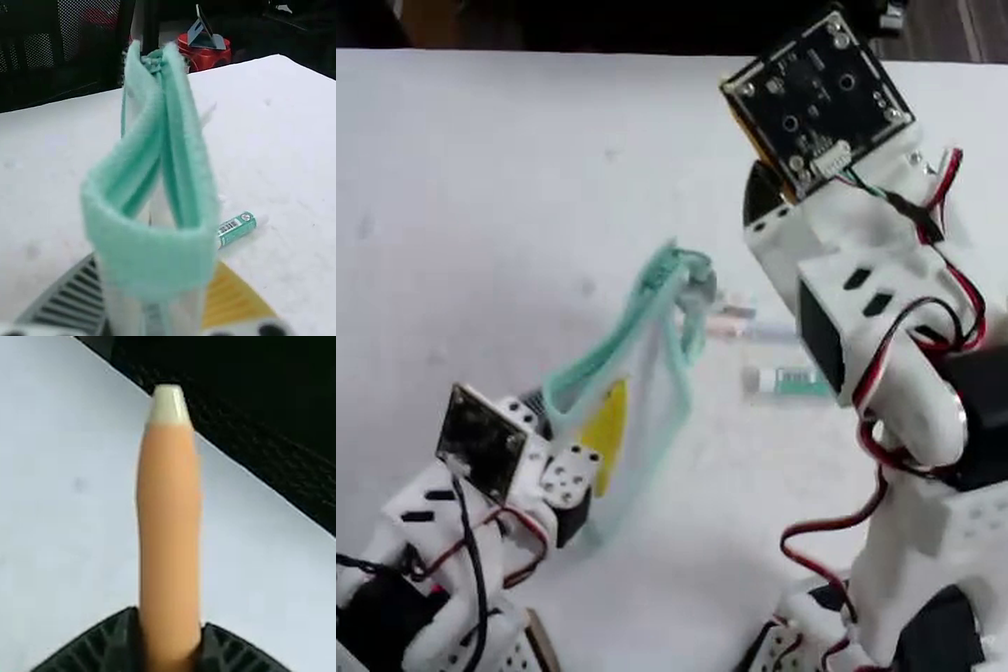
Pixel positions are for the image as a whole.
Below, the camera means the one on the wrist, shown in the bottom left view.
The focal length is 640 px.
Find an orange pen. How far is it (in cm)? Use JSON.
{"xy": [170, 517], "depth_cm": 12.9}
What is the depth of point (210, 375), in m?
0.72
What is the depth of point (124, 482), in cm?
49.3
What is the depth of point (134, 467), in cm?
50.3
